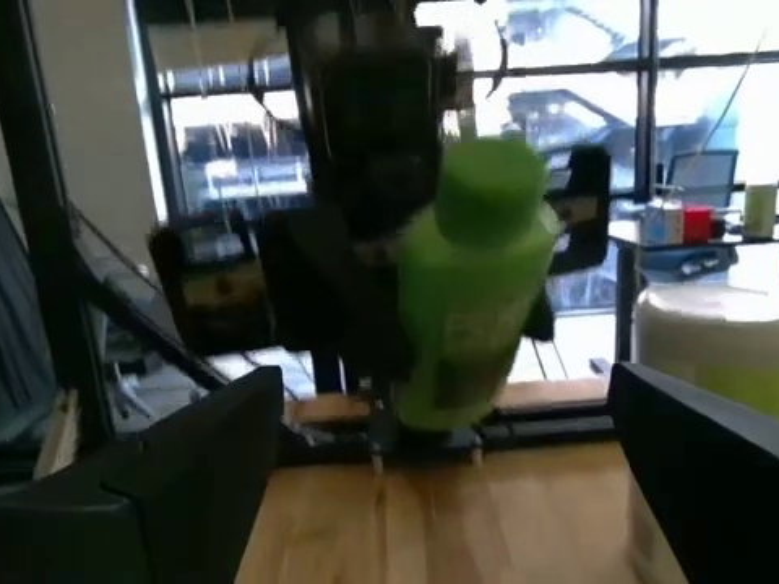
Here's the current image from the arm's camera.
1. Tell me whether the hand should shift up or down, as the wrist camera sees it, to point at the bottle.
up
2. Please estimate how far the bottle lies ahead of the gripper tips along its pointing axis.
1.3cm
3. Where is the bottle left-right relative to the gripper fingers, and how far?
right: 0.5cm
